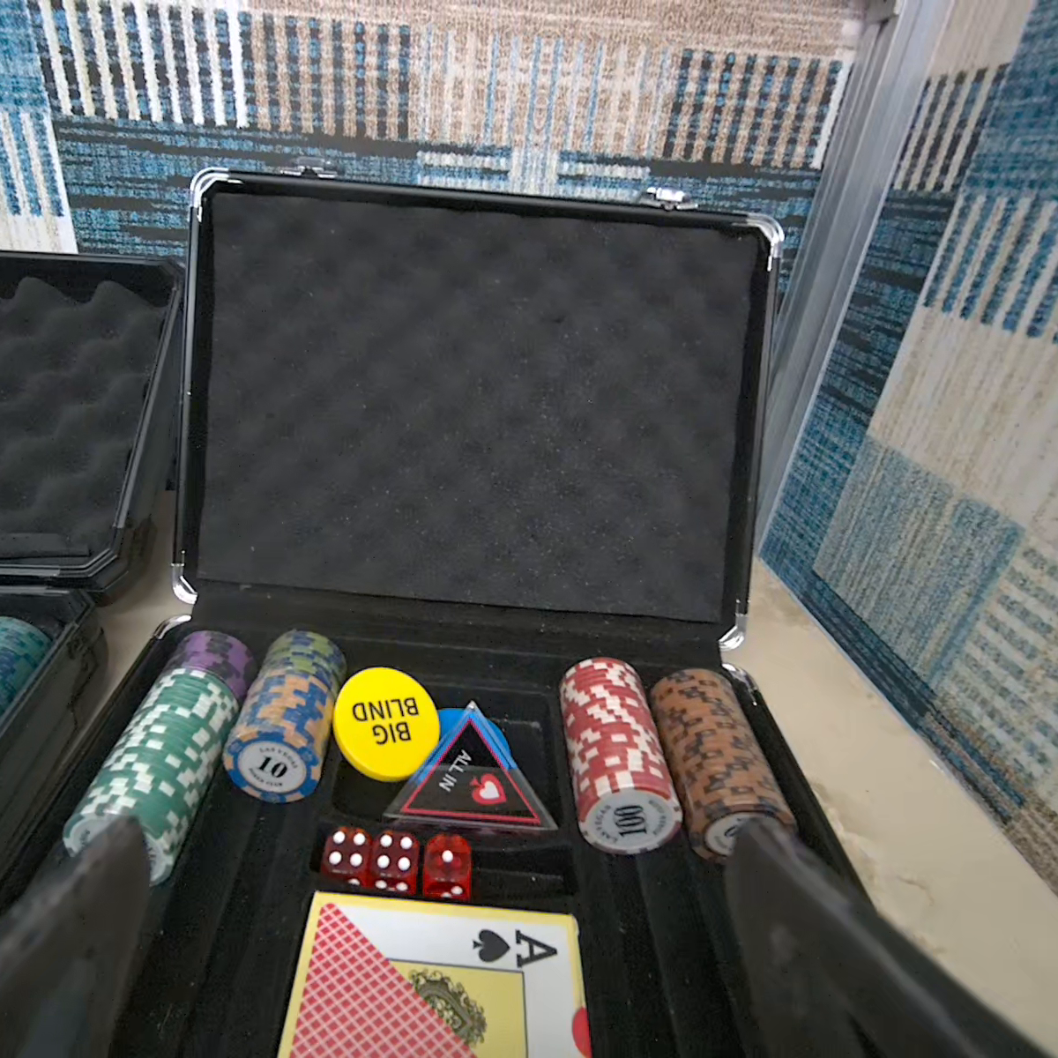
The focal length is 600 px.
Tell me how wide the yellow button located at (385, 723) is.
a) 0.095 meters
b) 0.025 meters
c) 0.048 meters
c)

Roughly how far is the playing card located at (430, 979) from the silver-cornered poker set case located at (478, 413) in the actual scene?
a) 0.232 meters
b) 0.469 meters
a)

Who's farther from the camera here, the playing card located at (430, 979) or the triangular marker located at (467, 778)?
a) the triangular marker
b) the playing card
a)

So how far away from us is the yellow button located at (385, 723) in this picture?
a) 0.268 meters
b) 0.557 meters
a)

